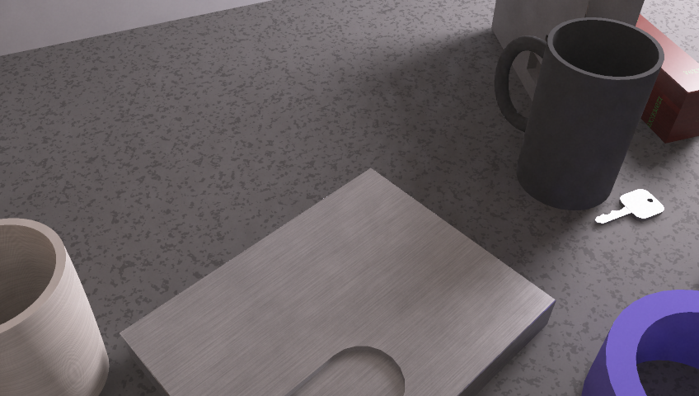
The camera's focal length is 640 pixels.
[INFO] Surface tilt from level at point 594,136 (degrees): 90
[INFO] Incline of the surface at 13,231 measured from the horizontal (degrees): 89
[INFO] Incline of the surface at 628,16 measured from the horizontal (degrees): 90
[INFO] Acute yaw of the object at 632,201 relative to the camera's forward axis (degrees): 67
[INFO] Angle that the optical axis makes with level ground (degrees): 46
